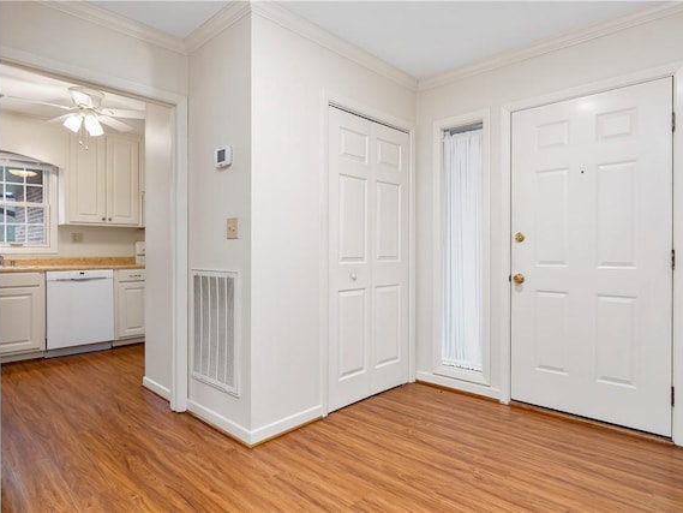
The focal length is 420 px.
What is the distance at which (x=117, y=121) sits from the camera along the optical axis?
3948mm

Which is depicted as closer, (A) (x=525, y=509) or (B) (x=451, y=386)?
(A) (x=525, y=509)

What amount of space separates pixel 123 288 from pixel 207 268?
108 inches

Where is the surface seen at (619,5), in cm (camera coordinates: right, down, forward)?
(158, -143, 235)

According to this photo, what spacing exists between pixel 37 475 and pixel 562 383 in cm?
298

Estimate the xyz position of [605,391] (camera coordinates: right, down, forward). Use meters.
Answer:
(1.63, 0.83, 2.55)

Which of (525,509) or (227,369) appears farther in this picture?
(227,369)

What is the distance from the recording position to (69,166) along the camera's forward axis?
16.0 feet

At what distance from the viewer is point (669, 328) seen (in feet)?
7.64

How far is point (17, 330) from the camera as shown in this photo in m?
4.21

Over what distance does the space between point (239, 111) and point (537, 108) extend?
6.42 feet

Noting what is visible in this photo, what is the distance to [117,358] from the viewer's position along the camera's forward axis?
4389mm

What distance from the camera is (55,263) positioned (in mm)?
4939

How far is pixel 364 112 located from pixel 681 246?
2.11 m

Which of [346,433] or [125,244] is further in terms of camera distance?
[125,244]

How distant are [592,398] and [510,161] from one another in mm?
1644

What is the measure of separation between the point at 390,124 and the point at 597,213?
1.58 meters

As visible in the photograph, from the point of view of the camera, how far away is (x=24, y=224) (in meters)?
4.88

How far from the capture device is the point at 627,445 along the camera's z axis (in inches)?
91.1

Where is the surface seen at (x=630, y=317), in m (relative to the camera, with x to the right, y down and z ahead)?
(1.73, 0.36, 2.47)

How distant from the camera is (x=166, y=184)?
3.15m

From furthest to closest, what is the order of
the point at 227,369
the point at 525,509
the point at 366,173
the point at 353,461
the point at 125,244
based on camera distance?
the point at 125,244 > the point at 366,173 > the point at 227,369 > the point at 353,461 > the point at 525,509

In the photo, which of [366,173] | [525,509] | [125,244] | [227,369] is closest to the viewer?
[525,509]
